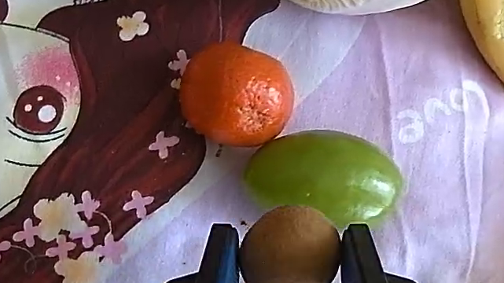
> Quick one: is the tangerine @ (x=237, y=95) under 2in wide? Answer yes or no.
yes
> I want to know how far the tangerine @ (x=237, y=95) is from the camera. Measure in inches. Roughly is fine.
6
